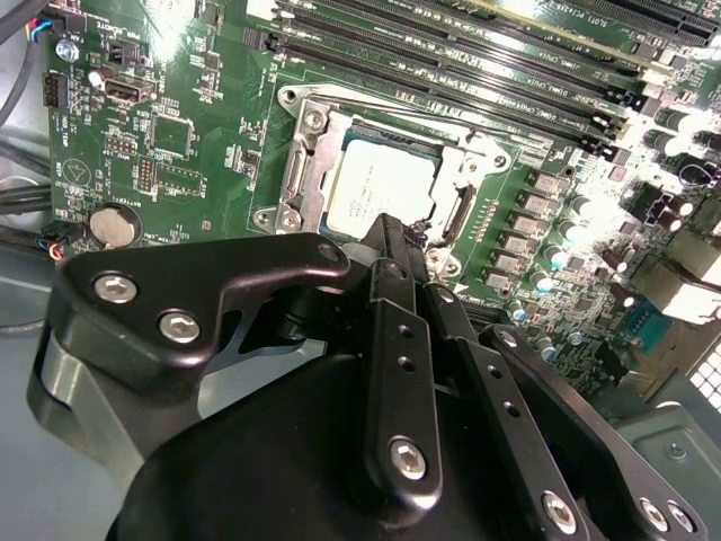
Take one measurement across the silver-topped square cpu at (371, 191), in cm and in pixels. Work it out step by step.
Real span ≈ 4.5 cm
Endpoints: (333, 179), (431, 210)
Span in pixels = √((431 - 333)² + (210 - 179)²) = 103 px
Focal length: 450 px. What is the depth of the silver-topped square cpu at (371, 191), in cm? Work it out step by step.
Distance from the camera = focal length · real span / span in pixels = 450 · 4.5 / 103 = 19.7 cm
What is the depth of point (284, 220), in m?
0.202
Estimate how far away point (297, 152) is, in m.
0.187
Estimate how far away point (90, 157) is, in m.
0.194
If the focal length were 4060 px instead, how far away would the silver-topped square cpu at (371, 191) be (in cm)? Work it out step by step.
Distance from the camera = focal length · real span / span in pixels = 4060 · 4.5 / 103 = 177.4 cm
